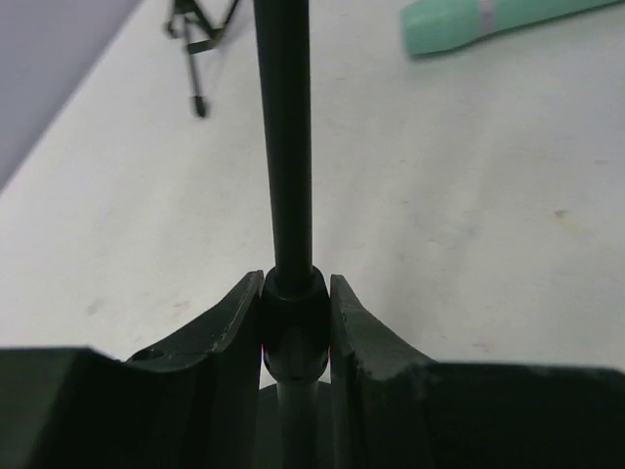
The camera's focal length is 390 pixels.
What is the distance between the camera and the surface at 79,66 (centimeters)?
53.5 cm

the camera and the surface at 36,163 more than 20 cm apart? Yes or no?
yes

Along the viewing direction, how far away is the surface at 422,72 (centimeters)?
33.8 cm

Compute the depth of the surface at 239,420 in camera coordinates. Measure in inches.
3.6 in

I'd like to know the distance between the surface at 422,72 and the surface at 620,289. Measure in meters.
0.226 m

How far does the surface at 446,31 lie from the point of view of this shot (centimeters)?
31.2 cm

